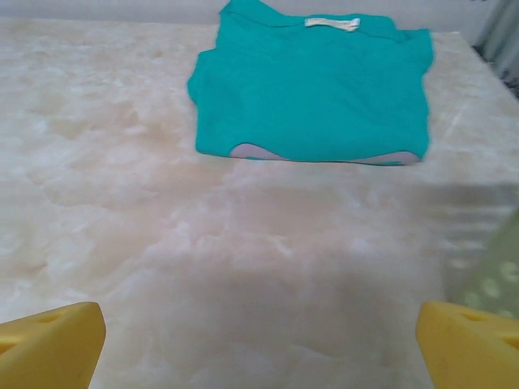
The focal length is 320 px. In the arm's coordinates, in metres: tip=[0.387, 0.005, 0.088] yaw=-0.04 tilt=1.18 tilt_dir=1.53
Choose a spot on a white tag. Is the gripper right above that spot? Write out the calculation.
White tag: at (349, 26)
Where the gripper would land: (258, 380)
Gap right in the picture ≈ 0.073 m
Gap up in the picture ≈ 0.243 m
Picture right, in the arm's axes = (cos(yaw), sin(yaw)) = (cos(-0.04), sin(-0.04)) = (0.999, -0.040)
Picture up, in the arm's axes = (-sin(yaw), cos(yaw)) = (0.040, 0.999)
Move = gap right × picture right + gap up × picture up = 0.073 × (0.999, -0.040) + 0.243 × (0.040, 0.999) = (0.083, 0.240) m
Goal = tip + move = (0.387, 0.005) + (0.083, 0.240) = (0.470, 0.245) m
Distance to move = √(0.083² + 0.240²) = 0.254 m
Lined up (within 0.02 m)? 0.254 ≥ 0.02, so no
